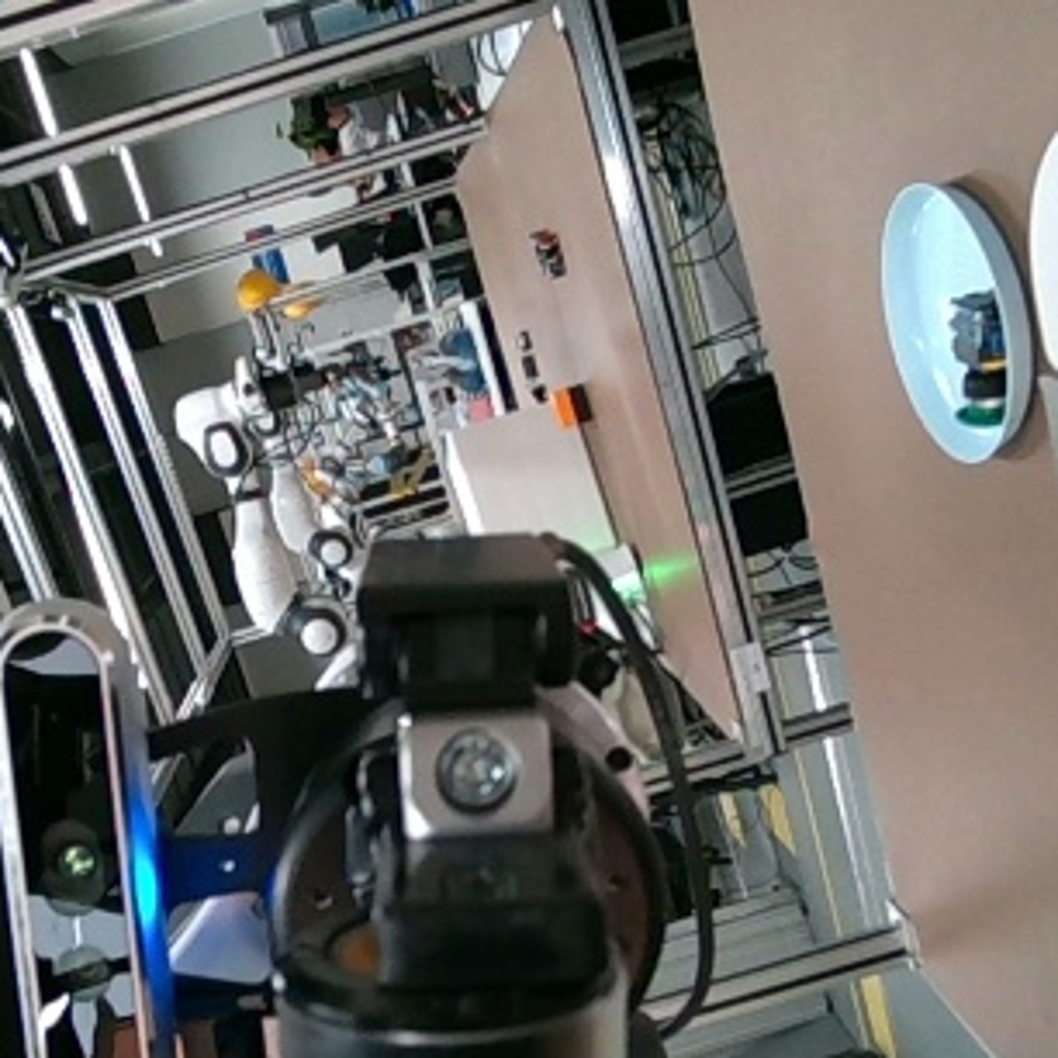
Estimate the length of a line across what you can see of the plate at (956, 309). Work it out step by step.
True size ≈ 17.5 cm
Edges: (935, 185), (981, 461)
Size in the image = sqrt((981 - 935)^2 + (461 - 185)^2) = 280 px
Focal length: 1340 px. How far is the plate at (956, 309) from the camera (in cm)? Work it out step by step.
Distance from the camera = focal length * true size / size in the image = 1340 * 17.5 / 280 = 83.8 cm
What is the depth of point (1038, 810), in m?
1.01
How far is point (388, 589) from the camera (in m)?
0.25
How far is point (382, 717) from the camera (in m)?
0.26
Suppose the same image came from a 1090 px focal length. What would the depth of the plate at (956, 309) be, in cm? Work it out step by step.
Distance from the camera = focal length * true size / size in the image = 1090 * 17.5 / 280 = 68.1 cm
